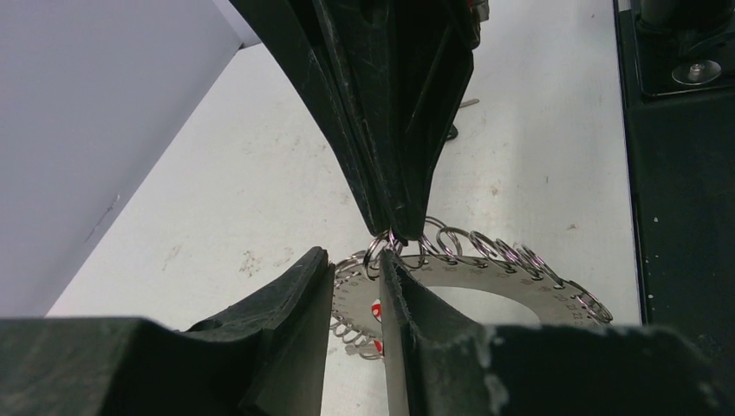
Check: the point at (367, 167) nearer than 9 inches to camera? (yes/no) yes
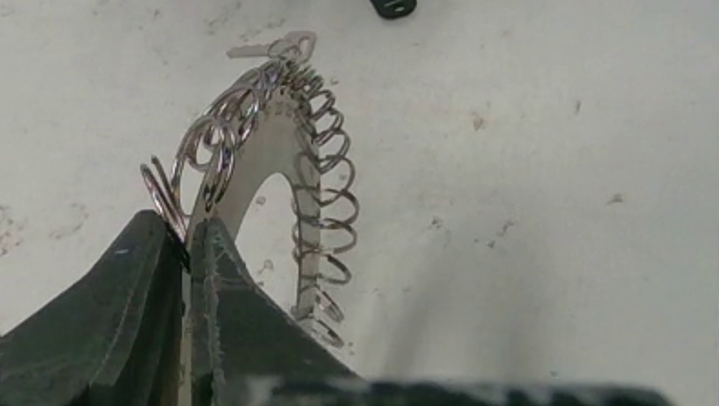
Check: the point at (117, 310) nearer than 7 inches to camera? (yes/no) yes
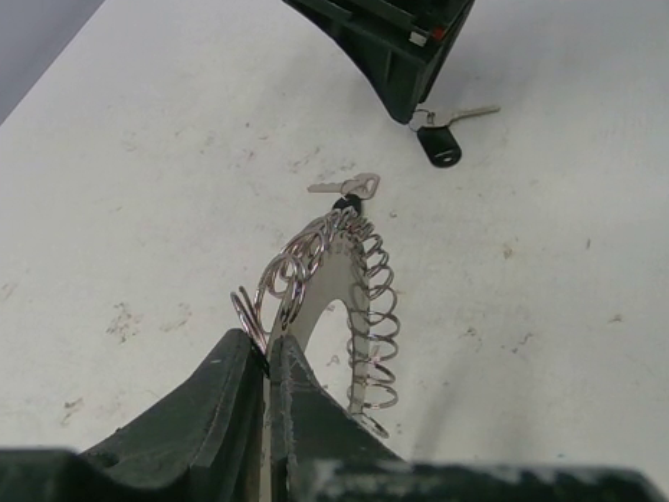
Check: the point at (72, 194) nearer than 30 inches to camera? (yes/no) yes
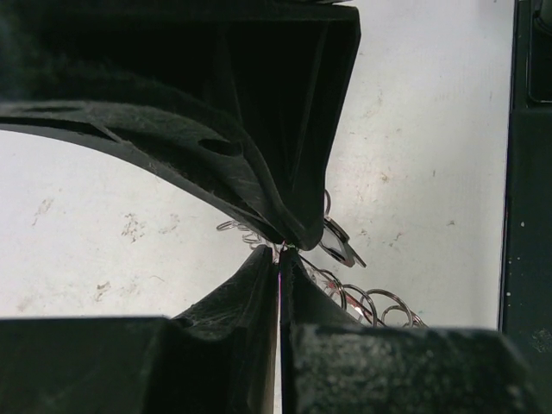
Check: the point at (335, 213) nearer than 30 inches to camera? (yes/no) yes
